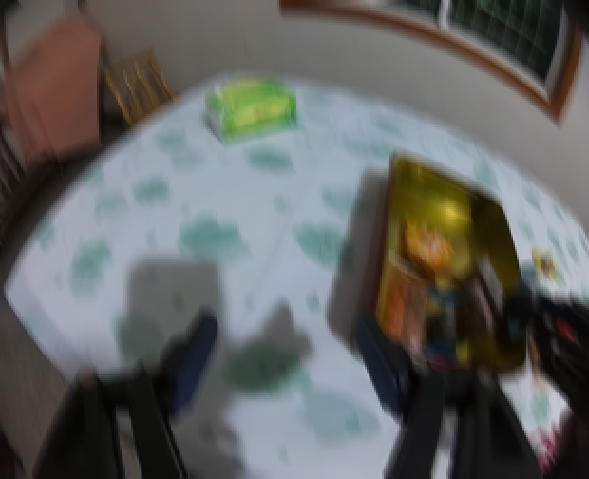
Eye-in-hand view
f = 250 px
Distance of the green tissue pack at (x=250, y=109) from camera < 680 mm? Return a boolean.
True
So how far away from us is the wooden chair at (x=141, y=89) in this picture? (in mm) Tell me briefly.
Looks like 1115 mm.
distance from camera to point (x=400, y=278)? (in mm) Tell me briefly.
It's about 210 mm away.
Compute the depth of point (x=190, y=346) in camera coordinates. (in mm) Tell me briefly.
It's about 79 mm away.
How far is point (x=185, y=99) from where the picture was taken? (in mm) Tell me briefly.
The depth is 471 mm.
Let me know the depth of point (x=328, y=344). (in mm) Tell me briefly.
Roughly 186 mm.
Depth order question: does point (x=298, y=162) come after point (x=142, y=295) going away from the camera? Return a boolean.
True
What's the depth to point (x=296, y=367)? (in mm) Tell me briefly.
About 173 mm from the camera.
